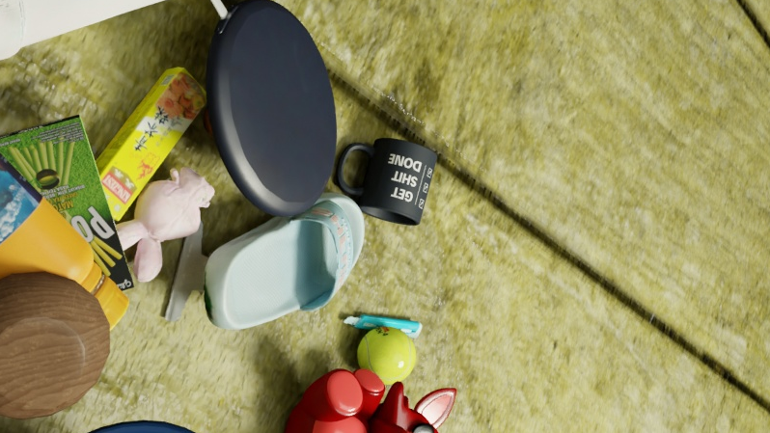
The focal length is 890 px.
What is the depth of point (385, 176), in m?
0.92
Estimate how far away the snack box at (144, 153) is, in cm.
78.4
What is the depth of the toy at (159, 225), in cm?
79.4
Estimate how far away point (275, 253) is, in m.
0.83
